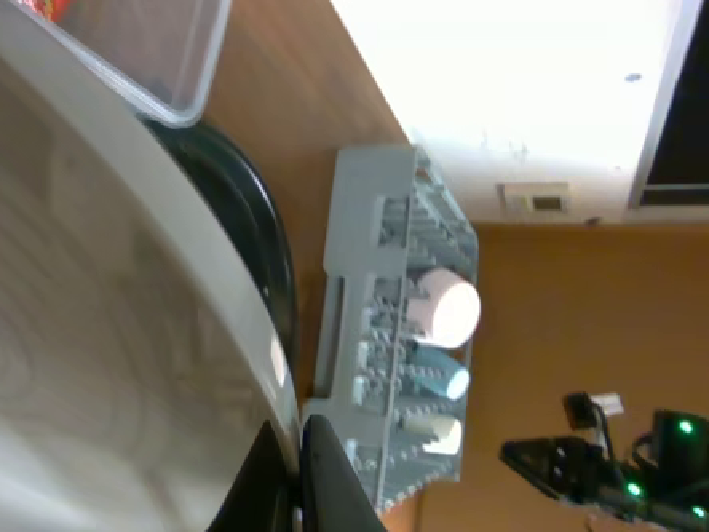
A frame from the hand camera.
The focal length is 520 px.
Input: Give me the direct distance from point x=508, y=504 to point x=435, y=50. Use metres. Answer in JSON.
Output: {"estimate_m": 0.874}
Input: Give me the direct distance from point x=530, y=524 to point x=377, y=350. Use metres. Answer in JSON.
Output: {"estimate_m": 0.697}
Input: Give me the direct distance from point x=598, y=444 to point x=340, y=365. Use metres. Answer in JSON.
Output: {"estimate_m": 0.314}
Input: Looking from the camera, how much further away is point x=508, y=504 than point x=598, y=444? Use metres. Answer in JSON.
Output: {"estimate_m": 0.441}
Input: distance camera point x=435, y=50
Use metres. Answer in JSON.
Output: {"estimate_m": 0.694}
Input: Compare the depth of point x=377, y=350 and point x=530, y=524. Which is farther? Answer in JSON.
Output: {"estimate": "point x=530, y=524"}
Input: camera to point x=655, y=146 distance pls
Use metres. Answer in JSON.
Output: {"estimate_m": 0.839}
